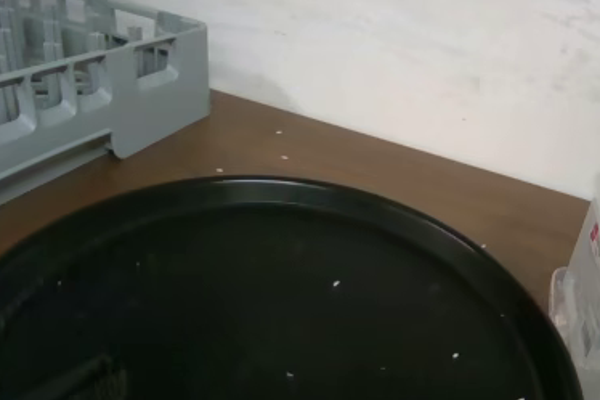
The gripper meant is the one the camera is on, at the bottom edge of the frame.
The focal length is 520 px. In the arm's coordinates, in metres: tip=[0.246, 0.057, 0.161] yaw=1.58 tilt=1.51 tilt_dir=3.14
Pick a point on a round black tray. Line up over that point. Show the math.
Round black tray: at (336, 347)
Where the gripper would land: below the image
Gap right in the image ≈ 0.007 m
Gap up in the image ≈ 0.179 m
Image right, in the arm's axes = (cos(yaw), sin(yaw)) = (cos(1.58), sin(1.58)) = (-0.009, 1.000)
Image up, in the arm's axes = (-sin(yaw), cos(yaw)) = (-1.000, -0.009)
Move = gap right × image right + gap up × image up = 0.007 × (-0.009, 1.000) + 0.179 × (-1.000, -0.009) = (-0.179, 0.005) m
Goal = tip + move = (0.246, 0.057) + (-0.179, 0.005) = (0.067, 0.062) m
Distance to move = √((-0.179)² + 0.005²) = 0.179 m
Lined up before the move (within 0.02 m)? 0.179 ≥ 0.02, so no
